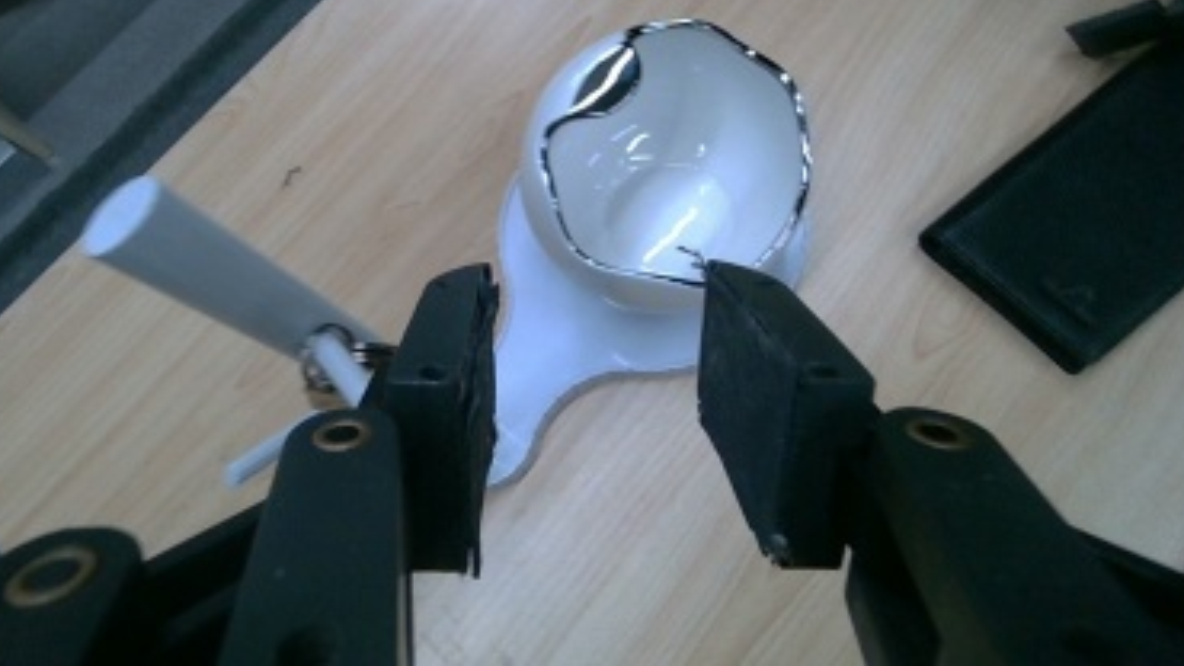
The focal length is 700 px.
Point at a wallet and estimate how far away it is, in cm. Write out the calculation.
Position in the image: (1073, 241)
Opposite edges: (1051, 128), (1182, 286)
Size in the image = sqrt((1182 - 1051)^2 + (286 - 128)^2) = 205 px
Real size: about 9.4 cm
Distance = focal length * real size / size in the image = 700 * 9.4 / 205 = 32.1 cm
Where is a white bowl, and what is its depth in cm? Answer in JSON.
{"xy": [667, 148], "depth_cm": 38.3}
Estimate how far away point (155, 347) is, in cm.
42.8
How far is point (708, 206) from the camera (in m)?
0.374
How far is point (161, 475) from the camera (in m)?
0.394
